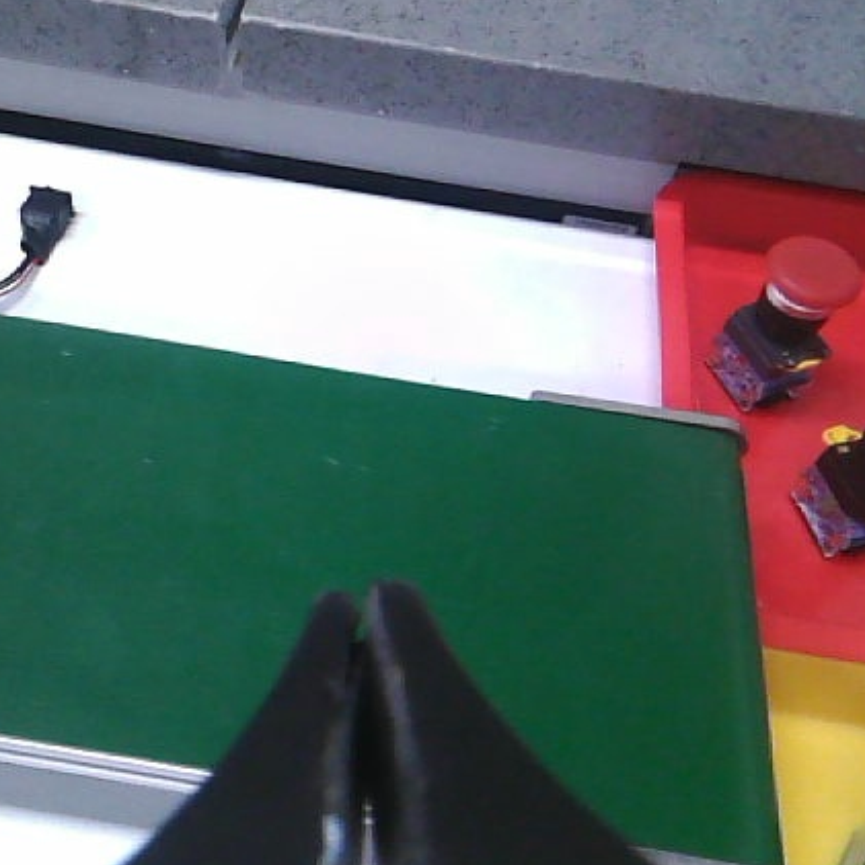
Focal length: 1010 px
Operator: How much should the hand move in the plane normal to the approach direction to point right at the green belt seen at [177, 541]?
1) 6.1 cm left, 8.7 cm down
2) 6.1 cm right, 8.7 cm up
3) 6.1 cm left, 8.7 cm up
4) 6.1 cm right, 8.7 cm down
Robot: 1
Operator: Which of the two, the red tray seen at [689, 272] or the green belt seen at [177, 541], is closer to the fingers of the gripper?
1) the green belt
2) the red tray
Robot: 1
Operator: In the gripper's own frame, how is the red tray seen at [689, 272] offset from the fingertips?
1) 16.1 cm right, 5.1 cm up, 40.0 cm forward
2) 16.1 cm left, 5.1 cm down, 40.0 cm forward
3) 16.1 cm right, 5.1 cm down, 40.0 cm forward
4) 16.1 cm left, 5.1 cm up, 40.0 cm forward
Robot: 3
